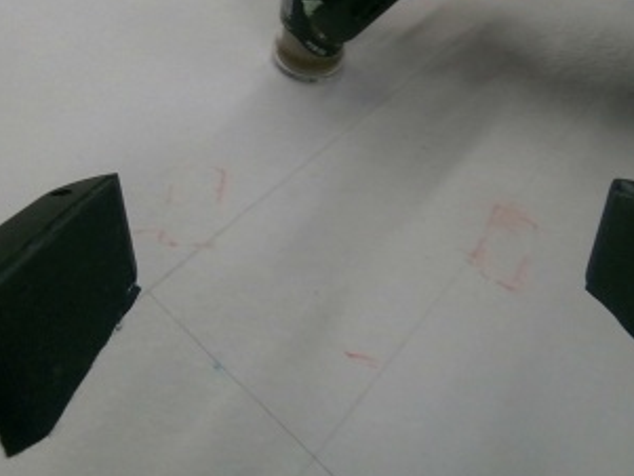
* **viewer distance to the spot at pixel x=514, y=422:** 183 millimetres
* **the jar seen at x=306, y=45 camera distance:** 236 millimetres
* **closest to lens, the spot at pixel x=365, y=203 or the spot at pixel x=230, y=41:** The spot at pixel x=365, y=203
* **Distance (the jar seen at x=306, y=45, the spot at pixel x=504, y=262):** 149 millimetres
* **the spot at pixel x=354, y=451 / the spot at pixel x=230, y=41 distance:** 226 millimetres
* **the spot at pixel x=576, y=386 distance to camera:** 194 millimetres
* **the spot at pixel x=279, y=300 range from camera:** 195 millimetres
